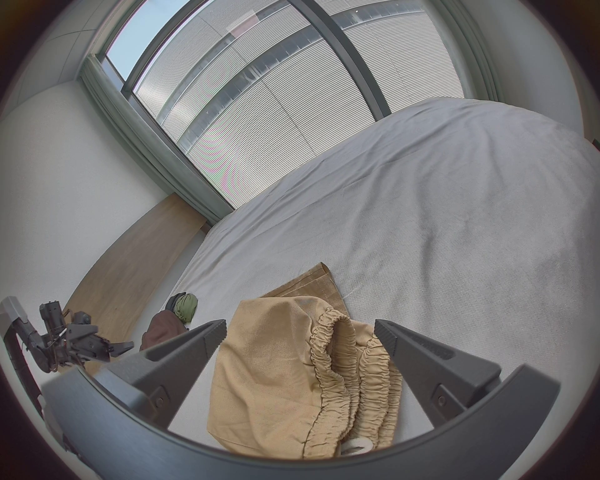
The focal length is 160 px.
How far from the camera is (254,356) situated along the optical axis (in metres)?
0.179

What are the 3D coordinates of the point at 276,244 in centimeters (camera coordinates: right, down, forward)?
(-6.0, 1.2, 42.6)

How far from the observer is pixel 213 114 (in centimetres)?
91.7

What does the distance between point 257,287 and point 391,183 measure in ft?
1.232

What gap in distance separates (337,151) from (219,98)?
3.106 ft

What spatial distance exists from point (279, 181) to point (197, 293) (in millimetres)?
782

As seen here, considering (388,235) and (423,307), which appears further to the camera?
(388,235)

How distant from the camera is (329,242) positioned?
0.305 m

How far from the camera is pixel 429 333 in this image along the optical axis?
116 mm

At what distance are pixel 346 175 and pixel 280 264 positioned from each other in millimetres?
340

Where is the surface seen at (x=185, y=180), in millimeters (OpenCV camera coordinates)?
(-891, -467, 1070)

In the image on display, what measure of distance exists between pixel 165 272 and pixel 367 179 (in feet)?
4.010

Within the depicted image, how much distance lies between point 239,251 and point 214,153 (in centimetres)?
99.9

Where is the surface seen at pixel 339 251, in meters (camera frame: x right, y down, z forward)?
(0.069, 0.019, 0.273)

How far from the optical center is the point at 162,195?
3.662ft

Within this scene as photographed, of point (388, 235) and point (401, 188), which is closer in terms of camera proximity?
point (388, 235)

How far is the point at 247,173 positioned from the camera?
1198 mm

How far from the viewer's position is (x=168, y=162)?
95.9 cm

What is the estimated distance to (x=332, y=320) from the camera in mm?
134

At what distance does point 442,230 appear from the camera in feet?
0.574

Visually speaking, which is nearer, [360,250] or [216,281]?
[360,250]

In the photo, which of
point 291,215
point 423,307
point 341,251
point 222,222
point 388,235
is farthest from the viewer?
point 222,222

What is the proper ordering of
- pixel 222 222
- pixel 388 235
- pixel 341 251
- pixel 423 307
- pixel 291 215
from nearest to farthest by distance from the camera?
pixel 423 307
pixel 388 235
pixel 341 251
pixel 291 215
pixel 222 222
